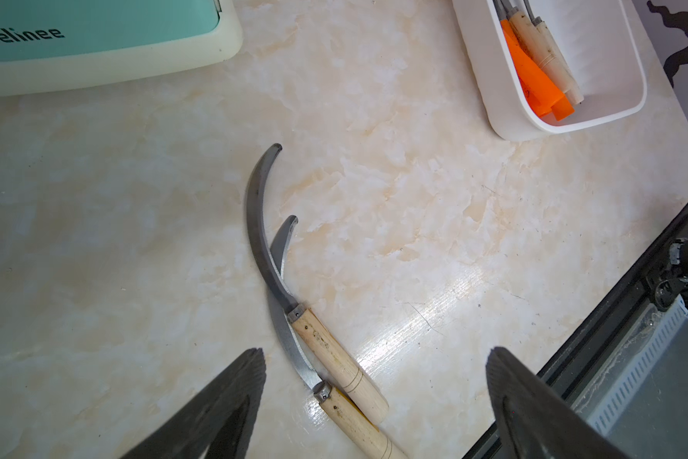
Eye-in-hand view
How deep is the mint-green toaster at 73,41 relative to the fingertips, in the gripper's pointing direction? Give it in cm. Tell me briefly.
Roughly 16.4 centimetres ahead of the tips.
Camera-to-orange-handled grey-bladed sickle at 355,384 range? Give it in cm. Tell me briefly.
24.8 centimetres.
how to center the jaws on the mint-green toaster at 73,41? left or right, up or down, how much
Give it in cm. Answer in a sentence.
The move is 22.3 centimetres to the left and 11.0 centimetres up.
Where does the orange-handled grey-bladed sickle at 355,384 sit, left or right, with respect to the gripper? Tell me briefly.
Left, judging by the image.
